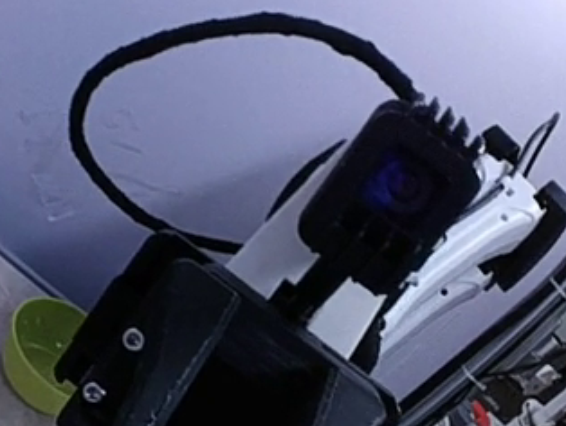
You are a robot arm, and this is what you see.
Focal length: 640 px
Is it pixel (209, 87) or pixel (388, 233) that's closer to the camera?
pixel (388, 233)
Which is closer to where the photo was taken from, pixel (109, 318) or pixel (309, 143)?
pixel (109, 318)
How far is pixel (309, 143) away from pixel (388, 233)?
49.0 centimeters
